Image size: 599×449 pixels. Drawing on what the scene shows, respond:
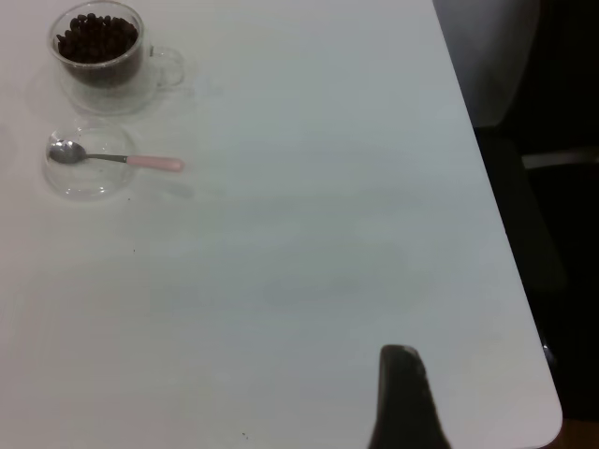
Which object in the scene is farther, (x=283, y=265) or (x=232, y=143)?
(x=232, y=143)

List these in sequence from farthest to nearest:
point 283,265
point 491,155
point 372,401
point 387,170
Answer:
point 491,155, point 387,170, point 283,265, point 372,401

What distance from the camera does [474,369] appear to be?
466 mm

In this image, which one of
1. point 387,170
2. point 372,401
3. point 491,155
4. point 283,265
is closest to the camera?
point 372,401

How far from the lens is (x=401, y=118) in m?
0.591

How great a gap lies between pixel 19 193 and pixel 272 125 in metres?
0.248

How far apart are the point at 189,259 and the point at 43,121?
216 mm

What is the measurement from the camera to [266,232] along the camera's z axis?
0.520m

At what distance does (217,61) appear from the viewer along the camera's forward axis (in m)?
0.619

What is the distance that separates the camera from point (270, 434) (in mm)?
436

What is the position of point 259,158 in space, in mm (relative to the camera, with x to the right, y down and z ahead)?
(-34, -71, 560)

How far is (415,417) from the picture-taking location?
9.4cm

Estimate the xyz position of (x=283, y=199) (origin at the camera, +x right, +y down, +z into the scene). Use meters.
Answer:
(-0.011, -0.029, 0.538)

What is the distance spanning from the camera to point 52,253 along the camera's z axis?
0.502 meters

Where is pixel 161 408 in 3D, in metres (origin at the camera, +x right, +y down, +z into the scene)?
(-0.103, 0.138, 0.443)

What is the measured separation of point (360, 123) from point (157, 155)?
0.679ft

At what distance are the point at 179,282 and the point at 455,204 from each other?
26.7 centimetres

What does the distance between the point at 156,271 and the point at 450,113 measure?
33.8 cm

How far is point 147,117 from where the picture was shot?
578 mm

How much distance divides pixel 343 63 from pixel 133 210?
27.9cm

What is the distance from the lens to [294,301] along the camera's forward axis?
48.9cm
